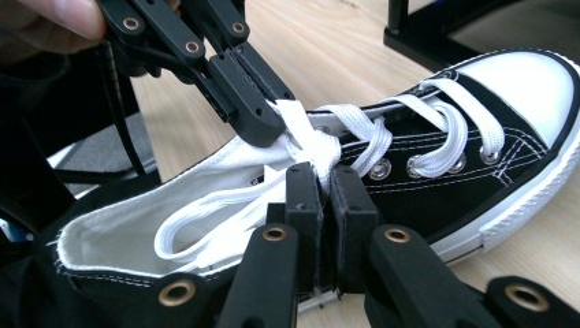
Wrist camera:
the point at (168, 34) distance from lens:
5 inches.
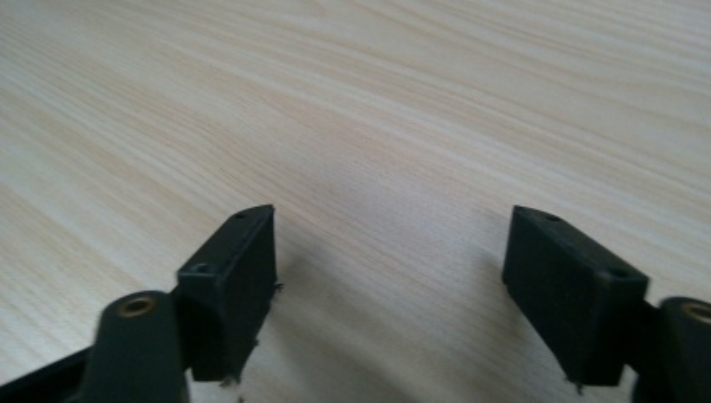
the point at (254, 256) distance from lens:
3 inches.
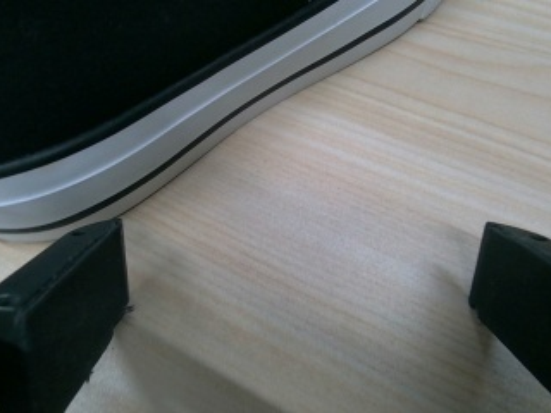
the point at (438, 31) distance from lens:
6 inches.
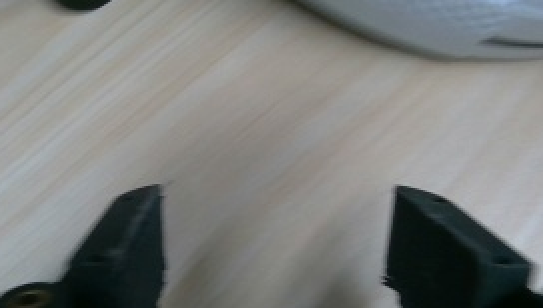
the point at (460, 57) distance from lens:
6 inches.
